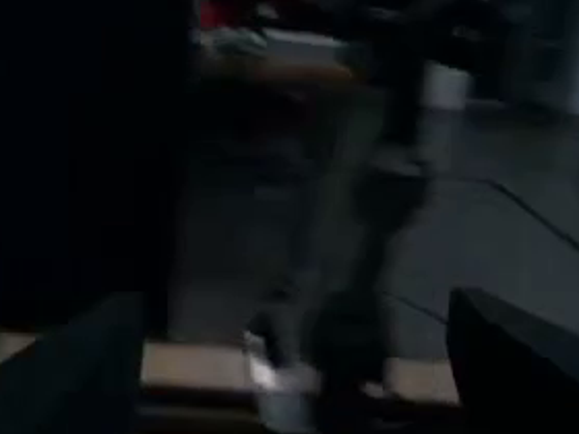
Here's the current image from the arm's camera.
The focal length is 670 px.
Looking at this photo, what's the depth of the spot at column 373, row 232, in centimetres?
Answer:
76.8
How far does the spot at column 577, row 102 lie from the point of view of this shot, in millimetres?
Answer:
5223
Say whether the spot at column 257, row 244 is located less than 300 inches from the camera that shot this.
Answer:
Yes.
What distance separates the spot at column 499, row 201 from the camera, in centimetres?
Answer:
467.8
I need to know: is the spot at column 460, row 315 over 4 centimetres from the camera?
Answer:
Yes.
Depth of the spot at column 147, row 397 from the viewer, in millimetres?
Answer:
743
